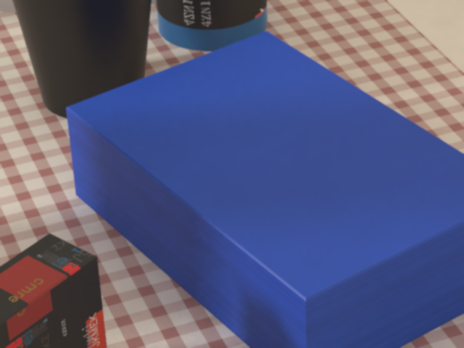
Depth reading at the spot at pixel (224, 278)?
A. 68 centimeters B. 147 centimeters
A
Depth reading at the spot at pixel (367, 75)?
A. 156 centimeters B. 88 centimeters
B
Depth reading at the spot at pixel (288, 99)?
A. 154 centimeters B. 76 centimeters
B
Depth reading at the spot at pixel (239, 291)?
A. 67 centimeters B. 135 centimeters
A
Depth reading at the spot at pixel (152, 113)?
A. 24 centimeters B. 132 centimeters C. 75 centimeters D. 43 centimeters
C
